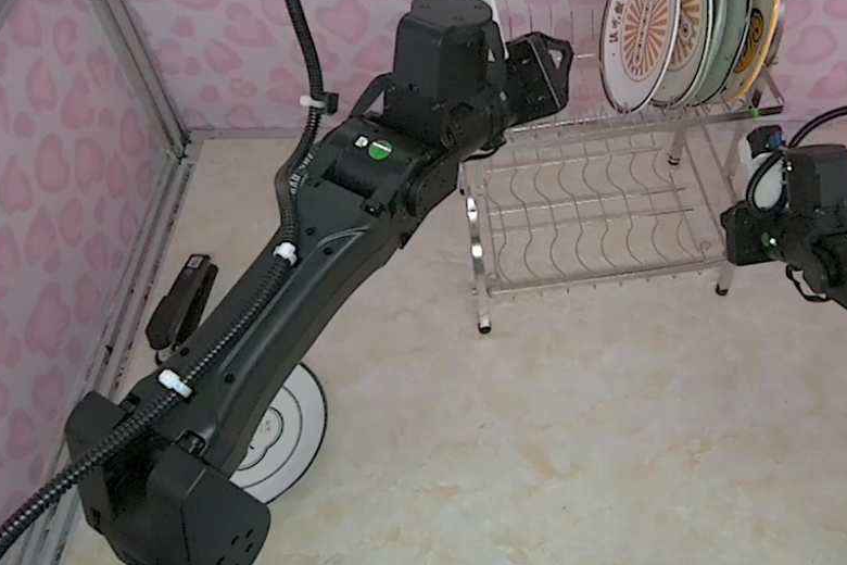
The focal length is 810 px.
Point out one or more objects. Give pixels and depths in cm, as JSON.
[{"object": "black stapler", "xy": [167, 328], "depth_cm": 95.4}]
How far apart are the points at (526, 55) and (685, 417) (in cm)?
50.6
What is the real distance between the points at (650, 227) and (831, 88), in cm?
39.4
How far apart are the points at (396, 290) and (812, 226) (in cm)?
53.0
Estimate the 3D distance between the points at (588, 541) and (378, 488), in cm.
23.4
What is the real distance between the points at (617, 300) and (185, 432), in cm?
66.5
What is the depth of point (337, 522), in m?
0.869
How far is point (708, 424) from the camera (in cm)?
93.3
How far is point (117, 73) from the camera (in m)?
1.125
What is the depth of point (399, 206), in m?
0.530
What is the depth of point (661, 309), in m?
1.032
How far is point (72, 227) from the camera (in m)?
1.017
